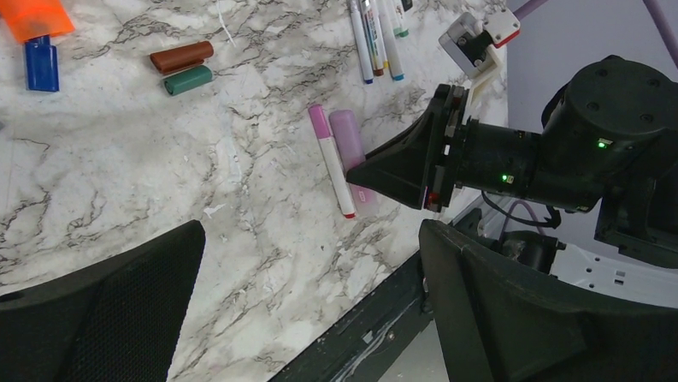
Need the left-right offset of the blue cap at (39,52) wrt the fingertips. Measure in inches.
5.5 in left
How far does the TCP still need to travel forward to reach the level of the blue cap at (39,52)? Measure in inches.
3.5 in
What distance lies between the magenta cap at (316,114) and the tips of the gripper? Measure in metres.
0.207 m
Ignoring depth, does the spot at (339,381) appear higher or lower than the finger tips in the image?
lower
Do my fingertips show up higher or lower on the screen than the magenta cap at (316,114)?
lower
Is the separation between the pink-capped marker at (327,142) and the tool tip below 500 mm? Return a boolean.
true
